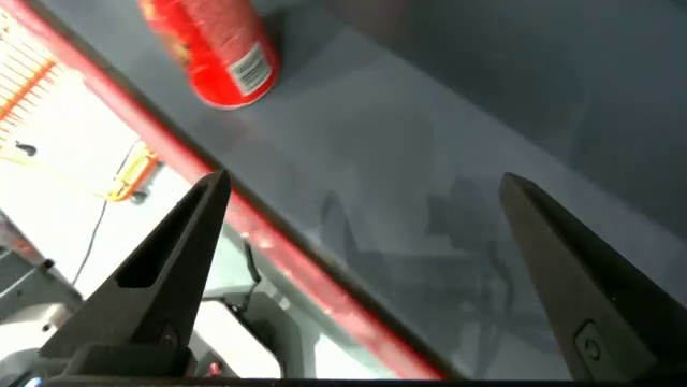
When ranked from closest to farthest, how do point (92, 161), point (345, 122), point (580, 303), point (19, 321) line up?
point (580, 303) → point (345, 122) → point (19, 321) → point (92, 161)

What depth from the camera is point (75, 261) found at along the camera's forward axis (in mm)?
1209

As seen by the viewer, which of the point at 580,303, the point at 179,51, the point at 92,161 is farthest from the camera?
the point at 92,161

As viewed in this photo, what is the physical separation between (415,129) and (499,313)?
0.127 meters

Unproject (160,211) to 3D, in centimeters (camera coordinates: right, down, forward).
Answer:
(-63.5, 6.3, 122.3)

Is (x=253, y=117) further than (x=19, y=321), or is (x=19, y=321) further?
(x=19, y=321)

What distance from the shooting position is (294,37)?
27.6 centimetres

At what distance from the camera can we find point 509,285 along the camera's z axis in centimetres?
20.7

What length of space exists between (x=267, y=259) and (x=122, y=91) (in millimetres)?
176

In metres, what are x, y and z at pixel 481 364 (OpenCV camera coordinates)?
(0.078, 0.096, 0.195)

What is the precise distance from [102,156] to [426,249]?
1361mm

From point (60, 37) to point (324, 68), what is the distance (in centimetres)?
23.0

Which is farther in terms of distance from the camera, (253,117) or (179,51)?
(253,117)

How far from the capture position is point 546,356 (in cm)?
19.4

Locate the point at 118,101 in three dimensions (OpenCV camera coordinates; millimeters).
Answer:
(-172, -71, 269)

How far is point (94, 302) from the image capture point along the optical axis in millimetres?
72

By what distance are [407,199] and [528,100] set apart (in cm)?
11.2

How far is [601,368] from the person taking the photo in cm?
7.6

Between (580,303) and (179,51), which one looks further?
(179,51)

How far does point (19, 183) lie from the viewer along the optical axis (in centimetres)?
132.4

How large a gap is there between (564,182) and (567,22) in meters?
0.128

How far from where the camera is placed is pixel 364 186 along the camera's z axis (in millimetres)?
234

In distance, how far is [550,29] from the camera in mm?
258
